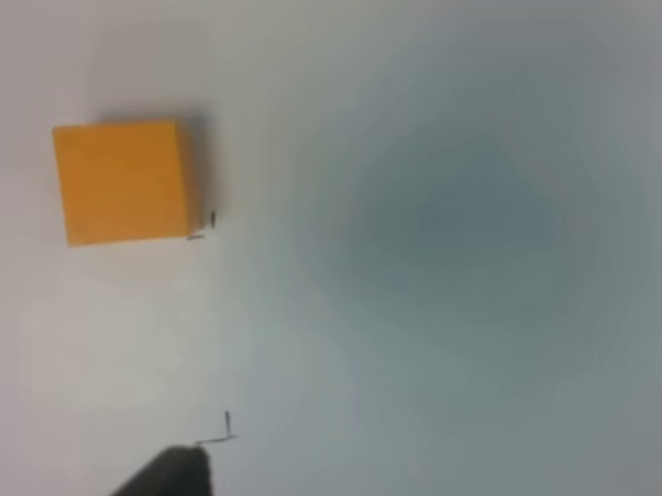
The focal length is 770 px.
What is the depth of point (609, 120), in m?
0.318
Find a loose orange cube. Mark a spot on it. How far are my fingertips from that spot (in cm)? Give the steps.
Where the fingertips would meet: at (435, 481), depth ≈ 12.0 cm
Loose orange cube: at (123, 181), depth ≈ 25.6 cm
Forward = object depth − fingertip depth = 25.6 − 12.0 = 13.6 cm
Right of the fingertips ≈ -9.8 cm
Down from the fingertips ≈ -6.5 cm
Total distance = √(forward² + right² + down²) = √(13.6² + (-9.8)² + (-6.5)²) = 18.0 cm
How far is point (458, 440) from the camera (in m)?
0.322
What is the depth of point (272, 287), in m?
0.308
